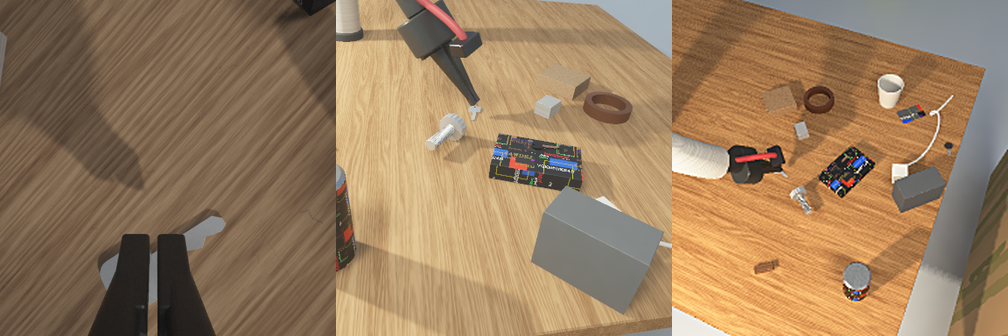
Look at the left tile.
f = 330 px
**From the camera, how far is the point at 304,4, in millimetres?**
145

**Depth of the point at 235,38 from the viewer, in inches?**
6.0

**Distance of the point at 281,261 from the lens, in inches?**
5.0

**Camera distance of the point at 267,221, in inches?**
5.1

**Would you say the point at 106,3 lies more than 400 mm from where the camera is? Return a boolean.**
False

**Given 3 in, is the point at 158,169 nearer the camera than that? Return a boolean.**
False

